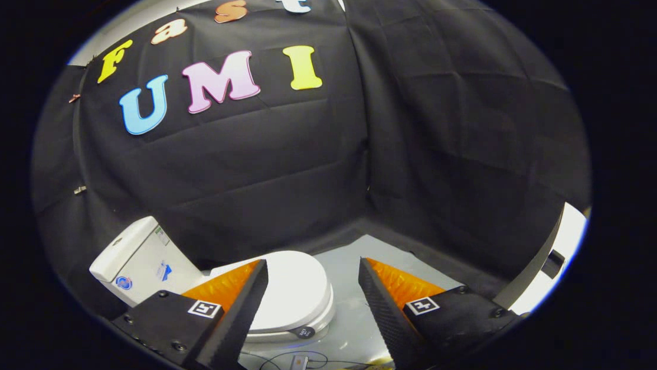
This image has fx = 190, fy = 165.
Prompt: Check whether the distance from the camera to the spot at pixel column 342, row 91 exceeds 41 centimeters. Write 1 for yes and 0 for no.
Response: 1

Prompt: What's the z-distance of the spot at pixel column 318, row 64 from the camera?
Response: The depth is 82.3 centimeters.

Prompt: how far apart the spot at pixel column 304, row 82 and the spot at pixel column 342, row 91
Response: roughly 21.1 centimeters

